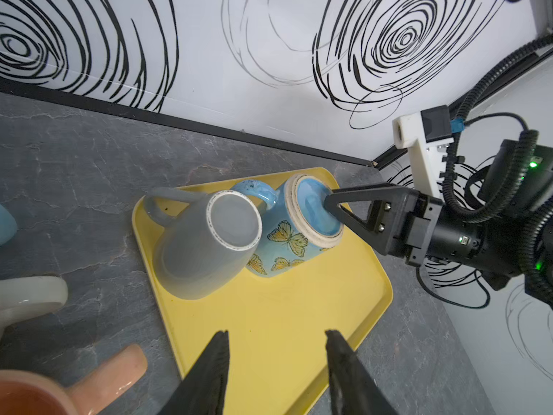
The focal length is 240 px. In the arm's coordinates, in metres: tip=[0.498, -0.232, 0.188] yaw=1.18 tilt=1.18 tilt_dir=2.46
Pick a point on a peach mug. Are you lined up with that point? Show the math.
Peach mug: pixel (27, 394)
Going straight down, the gripper lands at: (159, 370)
Error right in the picture ≈ -0.075 m
Error up in the picture ≈ -0.015 m
Picture right, in the arm's axes = (cos(yaw), sin(yaw)) = (cos(1.18), sin(1.18)) = (0.381, 0.925)
Picture up, in the arm's axes = (-sin(yaw), cos(yaw)) = (-0.925, 0.381)
Move = error right × picture right + error up × picture up = -0.075 × (0.381, 0.925) + (-0.015) × (-0.925, 0.381) = (-0.015, -0.075) m
Target = tip + move = (0.498, -0.232) + (-0.015, -0.075) = (0.483, -0.307) m
Length of the move = √((-0.015)² + (-0.075)²) = 0.076 m
Lined up (within 0.02 m)? 0.076 ≥ 0.02, so no
